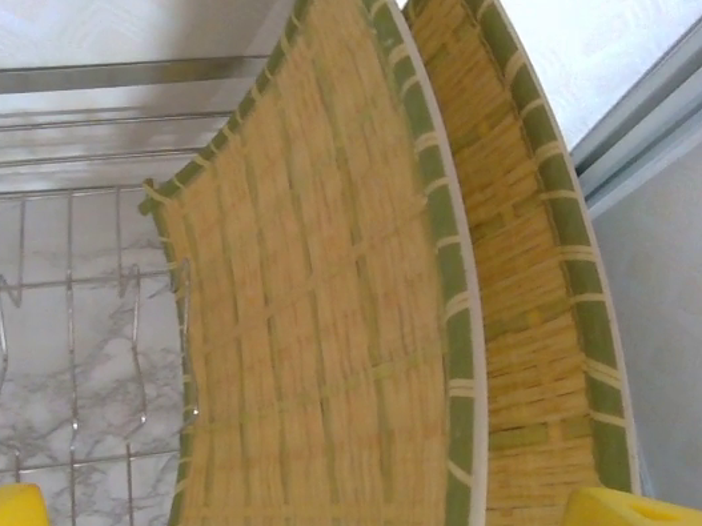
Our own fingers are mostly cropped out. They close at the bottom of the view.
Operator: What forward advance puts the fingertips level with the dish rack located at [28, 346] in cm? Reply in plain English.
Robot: I'd say 22.2 centimeters.
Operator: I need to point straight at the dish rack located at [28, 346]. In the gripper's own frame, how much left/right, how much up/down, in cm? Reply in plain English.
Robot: It's 17.8 centimeters left and 8.8 centimeters down in the gripper's frame.
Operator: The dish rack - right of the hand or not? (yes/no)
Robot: no
